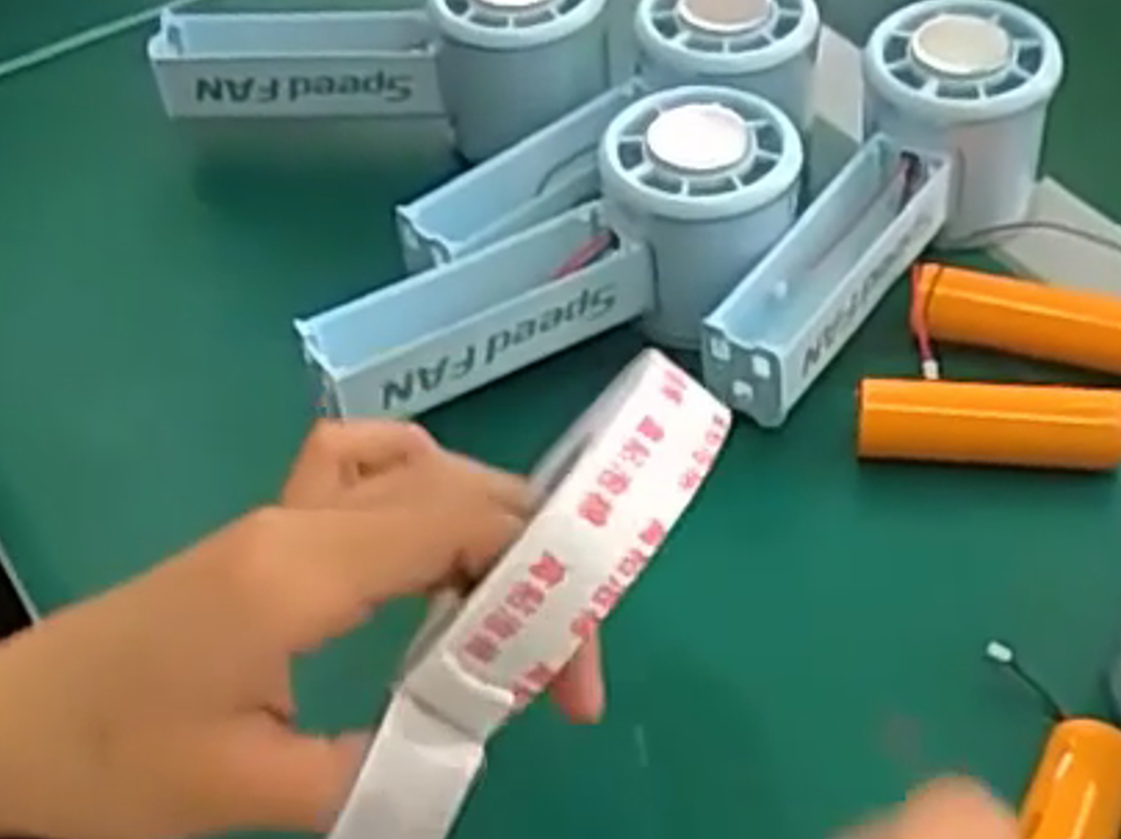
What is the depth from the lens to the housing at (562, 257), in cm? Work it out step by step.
Edge pixels: (331, 416), (784, 113)
Actual size parallel to the image plane ≈ 15.6 cm
Size in pixels = √((784 - 331)² + (416 - 113)²) = 545 px
Focal length ≈ 1570 px
Distance = focal length × actual size / size in pixels = 1570 × 15.6 / 545 = 44.9 cm
